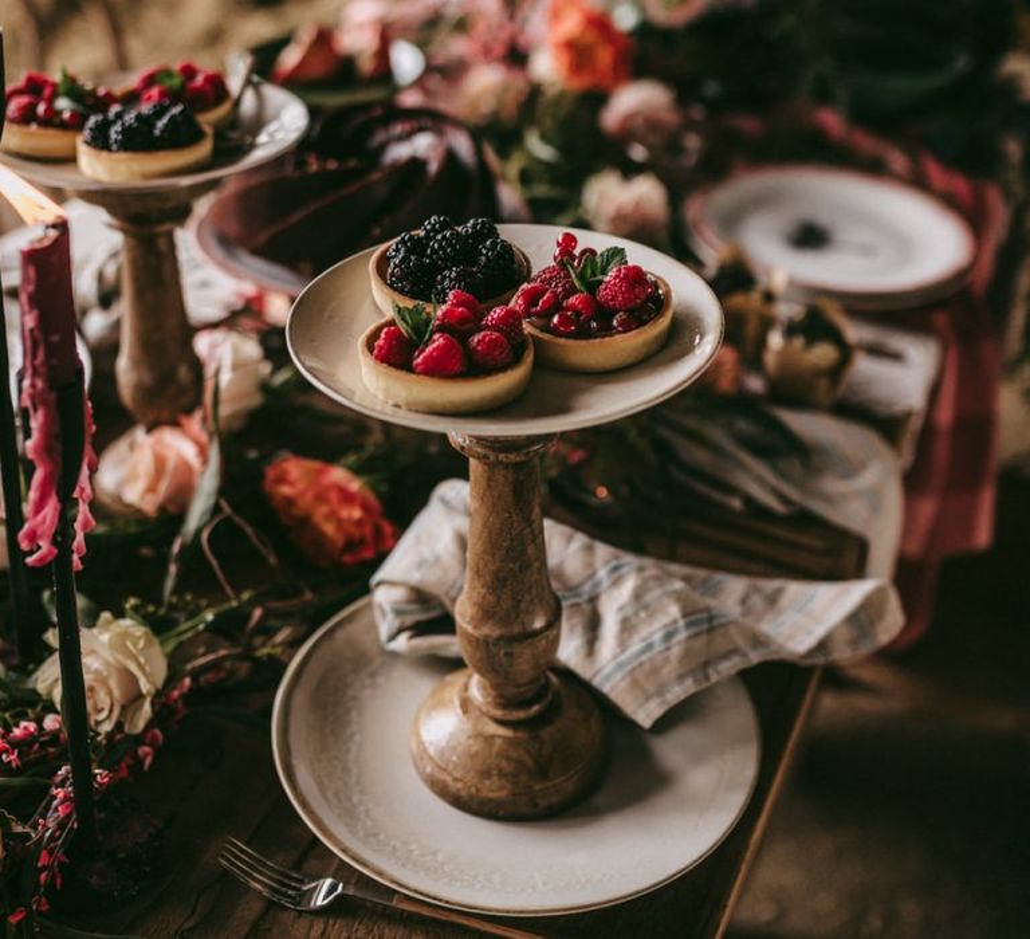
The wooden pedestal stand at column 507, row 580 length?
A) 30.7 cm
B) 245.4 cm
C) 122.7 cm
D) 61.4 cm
A) 30.7 cm
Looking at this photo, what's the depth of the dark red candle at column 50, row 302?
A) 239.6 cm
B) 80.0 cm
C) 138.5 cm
B) 80.0 cm
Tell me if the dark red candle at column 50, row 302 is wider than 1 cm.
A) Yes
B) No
A) Yes
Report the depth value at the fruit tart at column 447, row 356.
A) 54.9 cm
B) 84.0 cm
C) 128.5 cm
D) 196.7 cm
B) 84.0 cm
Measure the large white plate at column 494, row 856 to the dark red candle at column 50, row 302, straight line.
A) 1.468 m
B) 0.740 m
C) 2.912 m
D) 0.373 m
D) 0.373 m
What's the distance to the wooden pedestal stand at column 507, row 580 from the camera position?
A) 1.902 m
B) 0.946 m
B) 0.946 m
